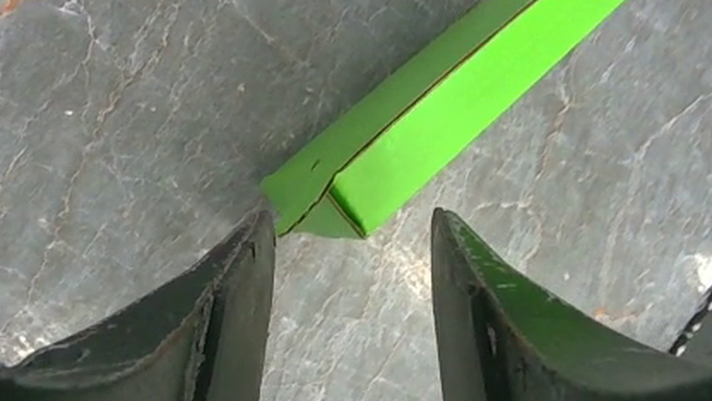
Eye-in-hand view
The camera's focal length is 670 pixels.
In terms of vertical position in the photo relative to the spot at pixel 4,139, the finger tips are further down.
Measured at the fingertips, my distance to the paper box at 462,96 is 2.6 inches.
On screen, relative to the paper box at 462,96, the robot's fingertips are lower.
